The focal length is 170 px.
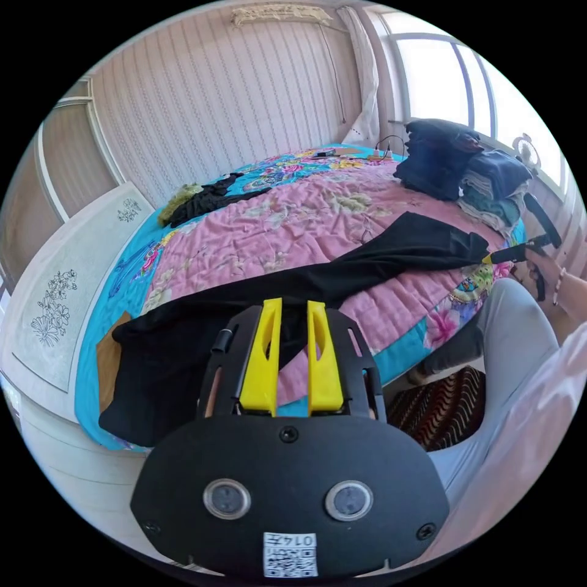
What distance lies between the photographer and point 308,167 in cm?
100.8

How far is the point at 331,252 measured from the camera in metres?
0.424

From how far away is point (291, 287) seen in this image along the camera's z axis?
0.342 meters

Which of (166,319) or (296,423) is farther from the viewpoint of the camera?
(166,319)

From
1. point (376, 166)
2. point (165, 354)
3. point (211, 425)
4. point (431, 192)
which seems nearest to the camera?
point (211, 425)

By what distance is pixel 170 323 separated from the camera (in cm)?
35.6

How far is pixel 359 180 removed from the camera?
0.689m

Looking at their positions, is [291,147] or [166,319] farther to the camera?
[291,147]

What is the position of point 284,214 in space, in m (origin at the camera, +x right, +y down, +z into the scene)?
(-0.044, -0.315, 0.604)

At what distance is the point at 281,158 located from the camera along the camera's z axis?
1431 millimetres

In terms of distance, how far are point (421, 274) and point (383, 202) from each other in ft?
1.230

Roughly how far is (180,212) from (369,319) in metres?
1.263

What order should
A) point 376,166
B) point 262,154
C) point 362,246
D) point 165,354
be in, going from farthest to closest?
point 262,154
point 376,166
point 362,246
point 165,354

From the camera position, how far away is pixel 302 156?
1315 mm

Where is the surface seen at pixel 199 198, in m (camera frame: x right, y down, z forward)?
(-0.667, -0.691, 0.956)

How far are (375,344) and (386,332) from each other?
0.033m

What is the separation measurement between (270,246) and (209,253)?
0.229 meters

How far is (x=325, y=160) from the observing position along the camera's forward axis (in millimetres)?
1075

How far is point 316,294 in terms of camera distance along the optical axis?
1.065 feet

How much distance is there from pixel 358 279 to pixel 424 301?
0.507 feet

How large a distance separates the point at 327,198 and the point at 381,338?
1.941 ft

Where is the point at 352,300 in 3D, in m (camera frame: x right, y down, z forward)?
(0.113, 0.004, 0.329)
